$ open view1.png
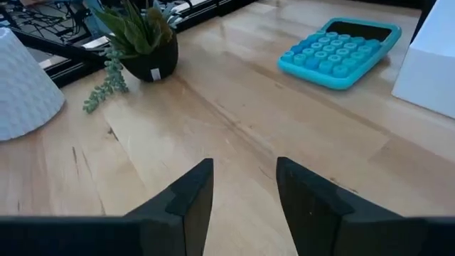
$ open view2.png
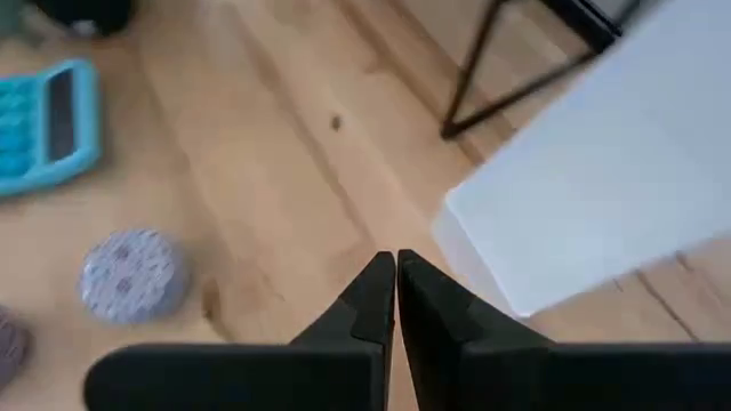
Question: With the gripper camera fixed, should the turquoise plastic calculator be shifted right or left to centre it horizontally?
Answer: Right

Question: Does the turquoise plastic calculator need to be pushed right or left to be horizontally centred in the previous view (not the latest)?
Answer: Left

